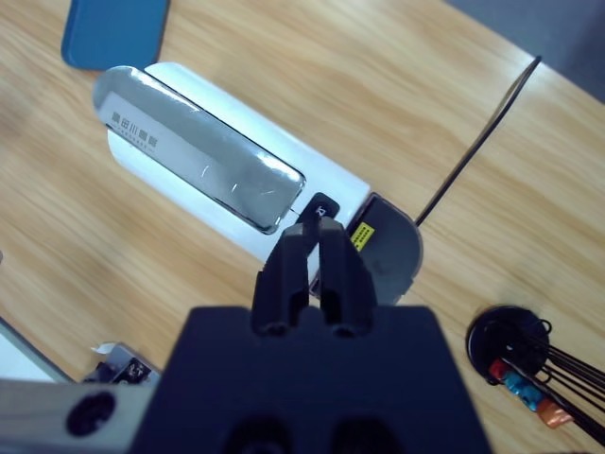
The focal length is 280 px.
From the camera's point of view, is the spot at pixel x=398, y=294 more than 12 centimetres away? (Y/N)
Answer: Y.
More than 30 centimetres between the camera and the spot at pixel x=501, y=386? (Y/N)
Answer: Y.
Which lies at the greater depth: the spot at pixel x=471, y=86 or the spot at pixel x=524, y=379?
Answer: The spot at pixel x=471, y=86.
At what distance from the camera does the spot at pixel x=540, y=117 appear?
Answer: 38.3 centimetres.
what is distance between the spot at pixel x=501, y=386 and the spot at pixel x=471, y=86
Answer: 42.7 centimetres.
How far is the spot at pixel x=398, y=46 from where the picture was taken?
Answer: 40.1 centimetres.
